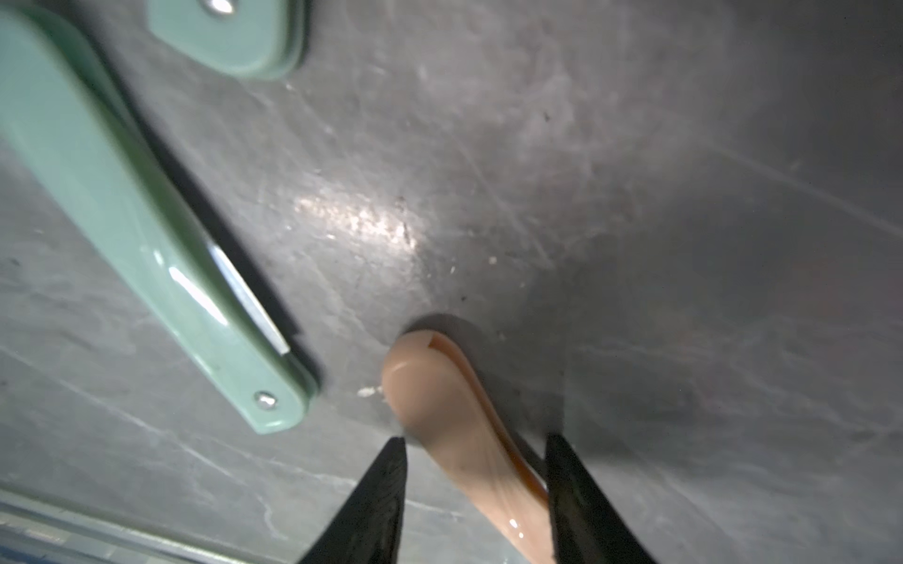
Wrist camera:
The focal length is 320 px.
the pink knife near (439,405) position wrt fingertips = Left by 0.3in, then up by 0.9in, then back by 0.2in.
